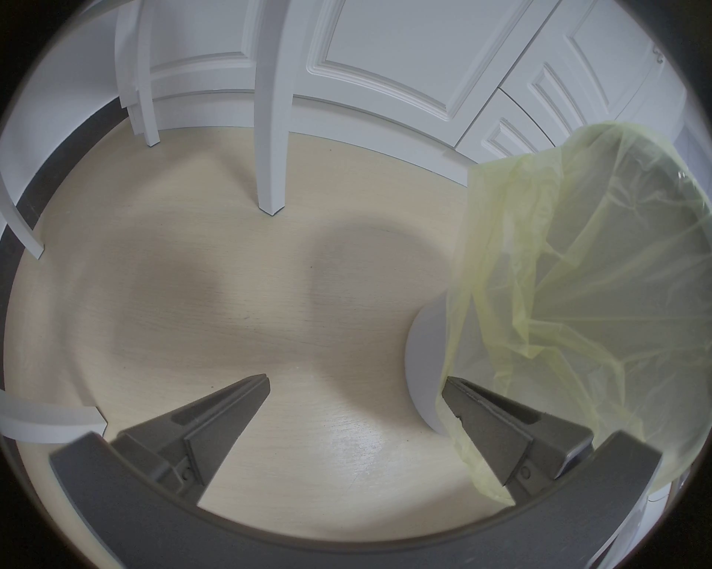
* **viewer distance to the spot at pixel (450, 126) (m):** 0.319
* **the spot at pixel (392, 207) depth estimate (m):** 0.312
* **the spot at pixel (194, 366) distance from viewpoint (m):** 0.134
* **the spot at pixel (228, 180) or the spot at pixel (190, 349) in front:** spot at pixel (190, 349)
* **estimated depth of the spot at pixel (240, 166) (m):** 0.250
